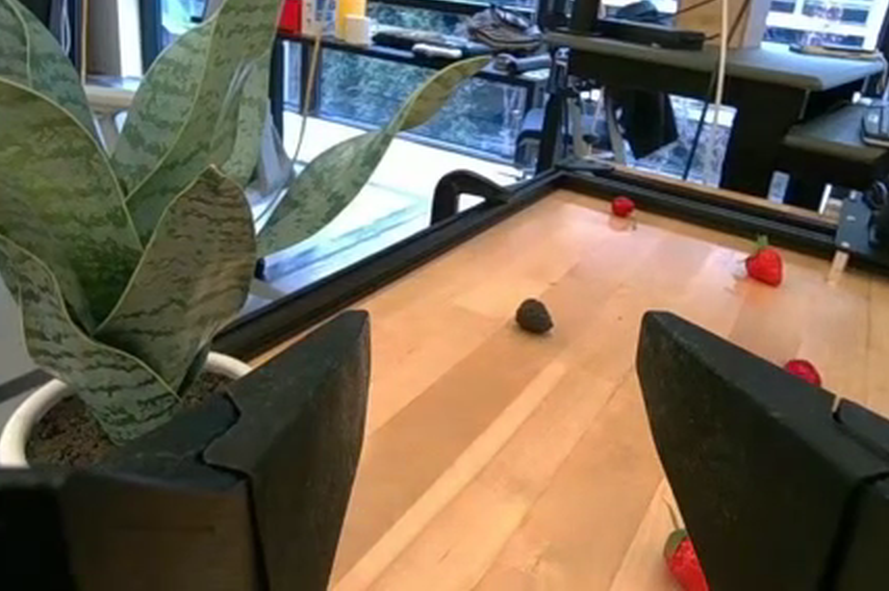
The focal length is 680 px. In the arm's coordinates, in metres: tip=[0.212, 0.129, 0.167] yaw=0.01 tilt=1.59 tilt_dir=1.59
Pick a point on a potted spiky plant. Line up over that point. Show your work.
Potted spiky plant: pixel (128, 244)
Going straight down, the gripper lands: below the image
Error right in the image ≈ -0.098 m
Error up in the image ≈ 0.079 m
Image right, in the arm's axes = (cos(yaw), sin(yaw)) = (cos(0.01), sin(0.01)) = (1.000, 0.010)
Image up, in the arm's axes = (-sin(yaw), cos(yaw)) = (-0.010, 1.000)
Move = error right * image right + error up * image up = -0.098 * (1.000, 0.010) + 0.079 * (-0.010, 1.000) = (-0.099, 0.078) m
Goal = tip + move = (0.212, 0.129) + (-0.099, 0.078) = (0.113, 0.207) m
Distance to move = sqrt((-0.099)^2 + 0.078^2) = 0.126 m
Lined up before the move (within 0.02 m)? 0.126 >= 0.02, so no
